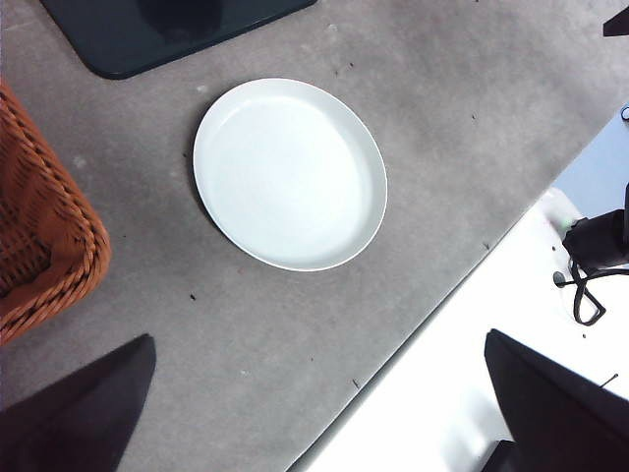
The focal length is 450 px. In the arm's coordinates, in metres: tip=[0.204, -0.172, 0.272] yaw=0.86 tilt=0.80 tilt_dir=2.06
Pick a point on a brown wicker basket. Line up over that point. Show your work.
Brown wicker basket: at (55, 253)
Where the gripper would land: (208, 390)
Error right in the picture ≈ -0.115 m
Error up in the picture ≈ 0.088 m
Picture right, in the arm's axes = (cos(yaw), sin(yaw)) = (cos(0.86), sin(0.86)) = (0.652, 0.758)
Picture up, in the arm's axes = (-sin(yaw), cos(yaw)) = (-0.758, 0.652)
Move = error right × picture right + error up × picture up = -0.115 × (0.652, 0.758) + 0.088 × (-0.758, 0.652) = (-0.142, -0.030) m
New position = tip + move = (0.204, -0.172) + (-0.142, -0.030) = (0.062, -0.202) m
Distance to move = √((-0.142)² + (-0.030)²) = 0.145 m
Lined up to begin with (within 0.02 m)? 0.145 ≥ 0.02, so no
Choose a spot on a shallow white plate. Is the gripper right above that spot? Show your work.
Shallow white plate: at (291, 176)
Where the gripper would land: (208, 390)
Error right in the picture ≈ 0.058 m
Error up in the picture ≈ 0.191 m
Picture right, in the arm's axes = (cos(yaw), sin(yaw)) = (cos(0.86), sin(0.86)) = (0.652, 0.758)
Picture up, in the arm's axes = (-sin(yaw), cos(yaw)) = (-0.758, 0.652)
Move = error right × picture right + error up × picture up = 0.058 × (0.652, 0.758) + 0.191 × (-0.758, 0.652) = (-0.107, 0.168) m
New position = tip + move = (0.204, -0.172) + (-0.107, 0.168) = (0.097, -0.004) m
Distance to move = √((-0.107)² + 0.168²) = 0.199 m
Lined up (within 0.02 m)? 0.199 ≥ 0.02, so no
